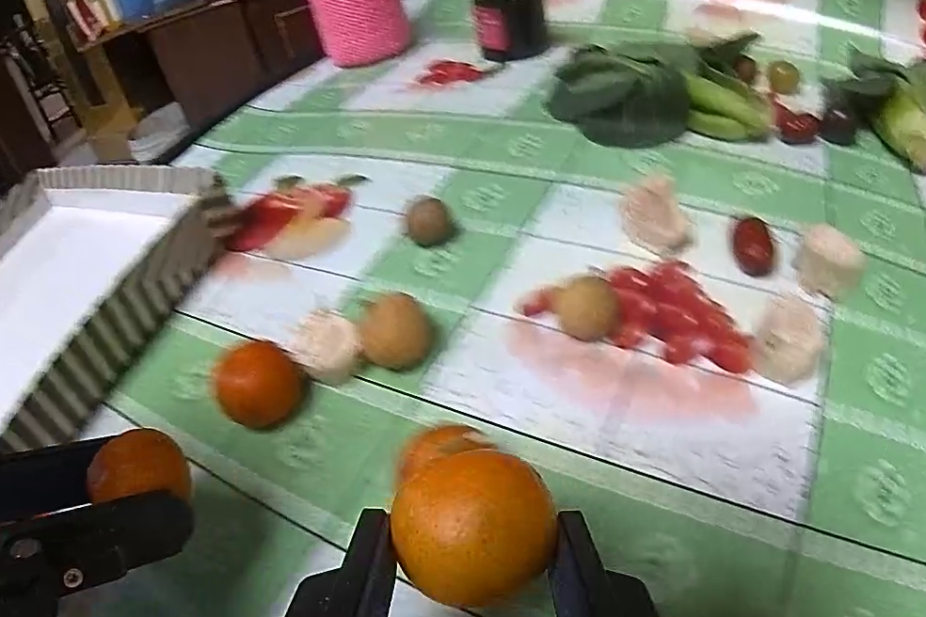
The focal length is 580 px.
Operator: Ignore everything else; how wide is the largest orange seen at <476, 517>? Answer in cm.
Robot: around 3.1 centimeters
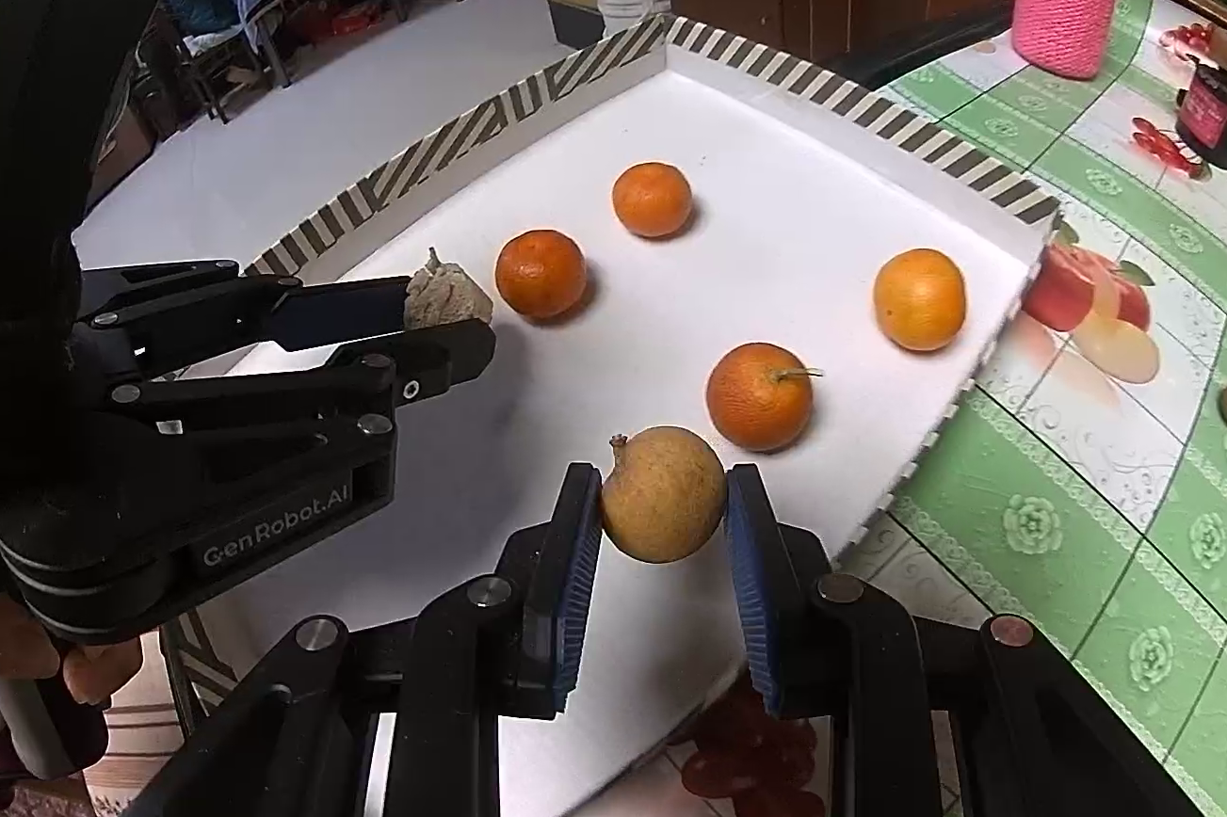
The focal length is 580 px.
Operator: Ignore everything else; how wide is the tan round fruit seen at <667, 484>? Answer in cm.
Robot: around 2.4 centimeters
